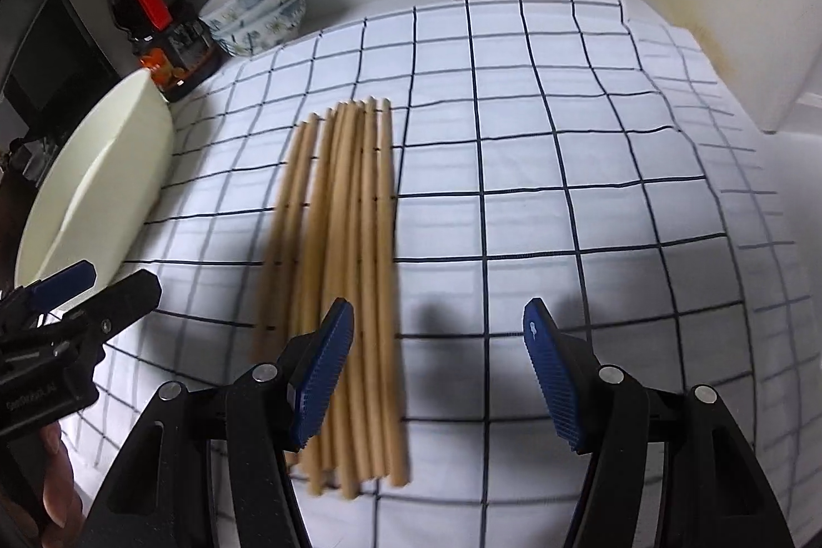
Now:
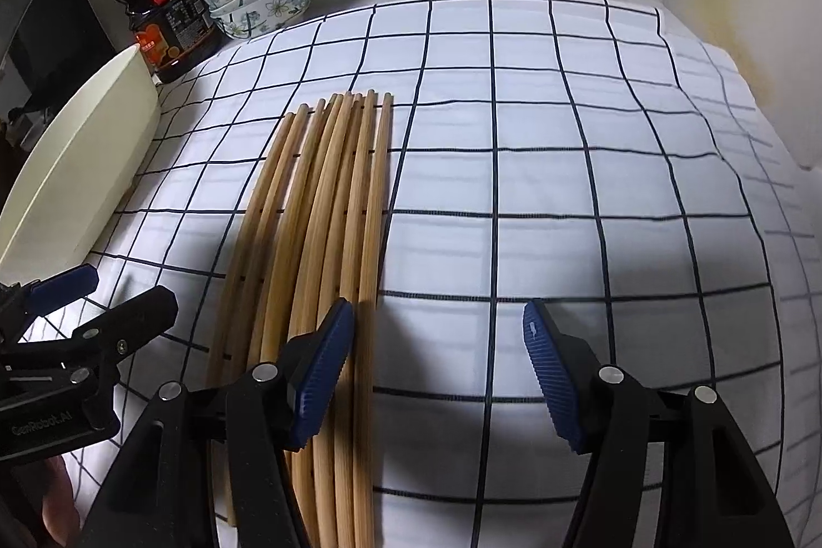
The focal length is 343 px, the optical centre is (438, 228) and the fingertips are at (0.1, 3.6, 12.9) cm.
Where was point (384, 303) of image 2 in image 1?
[399, 268]
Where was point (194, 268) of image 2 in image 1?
[232, 260]
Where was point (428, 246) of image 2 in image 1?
[430, 221]
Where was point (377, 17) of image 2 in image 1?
[368, 30]
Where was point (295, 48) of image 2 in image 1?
[297, 63]
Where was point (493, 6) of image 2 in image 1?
[470, 12]
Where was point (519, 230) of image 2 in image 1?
[502, 202]
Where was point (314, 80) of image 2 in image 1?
[319, 91]
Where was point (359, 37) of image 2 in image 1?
[354, 49]
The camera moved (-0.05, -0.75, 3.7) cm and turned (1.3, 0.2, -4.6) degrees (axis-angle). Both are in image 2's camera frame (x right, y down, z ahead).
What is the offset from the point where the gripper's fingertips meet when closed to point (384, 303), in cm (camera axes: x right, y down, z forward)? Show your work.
In image 1: (399, 268)
Lens distortion: small
Corrected for the turn = (399, 268) rotated by (-1.3, -0.2, 4.6) degrees = (394, 273)
Shift in y = 273 - 303 = -30 px
Pixels from centre = 273 - 228 = 45 px
Depth = (focal length * move down - pixels from centre * move ahead) / shift = (343 * (-0.75) - 45 * 3.7) / (-30) = (-257.25 - 166.5) / (-30) = -423.75 / (-30) = 14.1 cm
Right of the camera = (x - centre x) * depth / focal length = (384 - 438) * 14.1 / 343 = -2.2 cm
Down from the camera = (y - centre y) * depth / focal length = (303 - 228) * 14.1 / 343 = 3.1 cm
Offset = (right, down, depth) - fingertips = (-2.2, 3.1, 14.1) - (0.1, 3.6, 12.9) = (-2.3, -0.5, 1.2) cm
If I closed now, would that point be between the fingertips? maybe
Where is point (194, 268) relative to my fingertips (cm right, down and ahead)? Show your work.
In image 1: (232, 260)
Lens distortion: too large to triangulate
Estimated depth ~ 15.3 cm
Right of the camera ~ -13.4 cm
Down from the camera ~ 2.2 cm
Offset = (right, down, depth) - fingertips = (-13.4, 2.2, 15.3) - (0.1, 3.6, 12.9) = (-13.5, -1.4, 2.4) cm
If I closed now, would that point be between the fingertips? no
